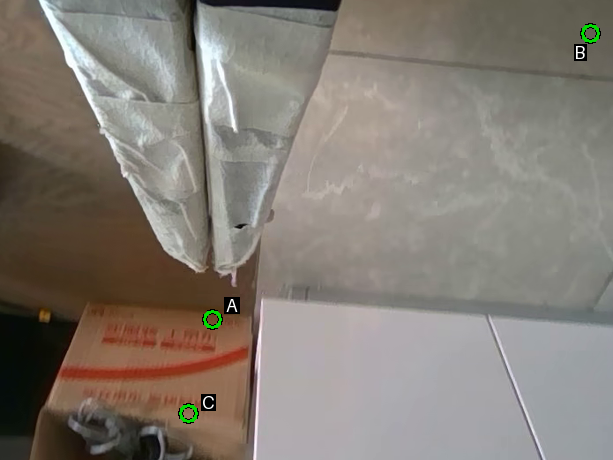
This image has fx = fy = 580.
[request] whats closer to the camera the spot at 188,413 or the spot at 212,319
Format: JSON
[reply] {"result": "spot at 188,413"}
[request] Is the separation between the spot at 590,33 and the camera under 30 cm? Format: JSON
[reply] {"result": false}
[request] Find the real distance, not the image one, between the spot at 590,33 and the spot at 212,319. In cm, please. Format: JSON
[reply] {"result_cm": 72.4}
